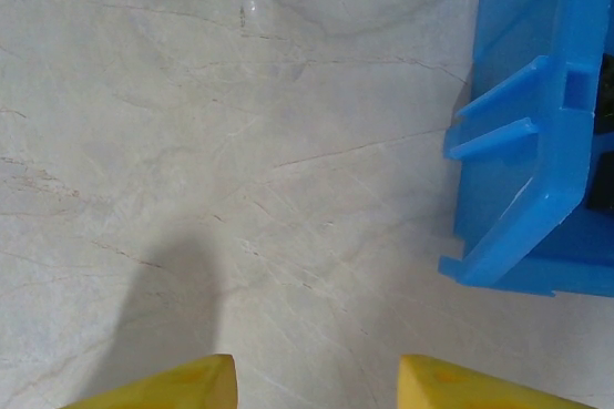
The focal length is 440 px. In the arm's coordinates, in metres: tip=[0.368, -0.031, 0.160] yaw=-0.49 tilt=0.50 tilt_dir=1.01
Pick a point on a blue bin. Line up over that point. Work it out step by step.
Blue bin: at (559, 7)
Spot straight below the gripper: (303, 291)
Error right in the picture ≈ 0.073 m
Error up in the picture ≈ 0.098 m
Picture right, in the arm's axes = (cos(yaw), sin(yaw)) = (cos(-0.49), sin(-0.49)) = (0.882, -0.471)
Picture up, in the arm's axes = (-sin(yaw), cos(yaw)) = (0.471, 0.882)
Move = error right * picture right + error up * picture up = 0.073 * (0.882, -0.471) + 0.098 * (0.471, 0.882) = (0.111, 0.052) m
Target = tip + move = (0.368, -0.031) + (0.111, 0.052) = (0.479, 0.021) m
Length of the move = sqrt(0.111^2 + 0.052^2) = 0.123 m
Lined up already (within 0.02 m)? 0.123 >= 0.02, so no
